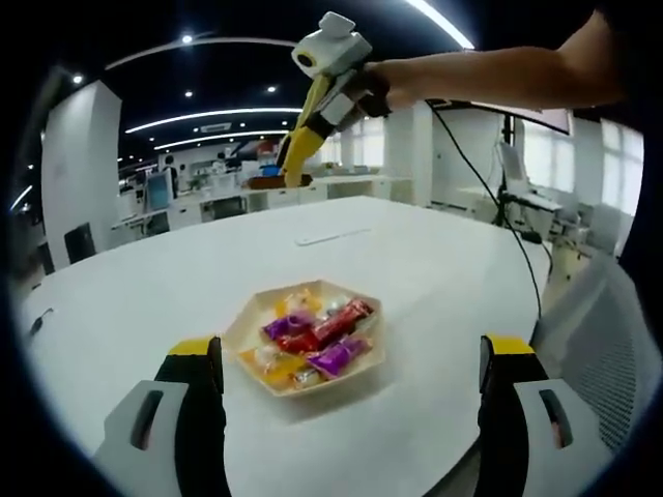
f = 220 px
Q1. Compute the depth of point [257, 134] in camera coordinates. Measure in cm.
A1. 572.6 centimetres.

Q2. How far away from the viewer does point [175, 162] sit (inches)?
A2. 190.1 inches.

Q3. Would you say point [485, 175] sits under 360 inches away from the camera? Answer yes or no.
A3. Yes.

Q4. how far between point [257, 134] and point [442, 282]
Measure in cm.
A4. 703.5 centimetres.

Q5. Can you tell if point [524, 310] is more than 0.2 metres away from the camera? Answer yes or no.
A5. Yes.

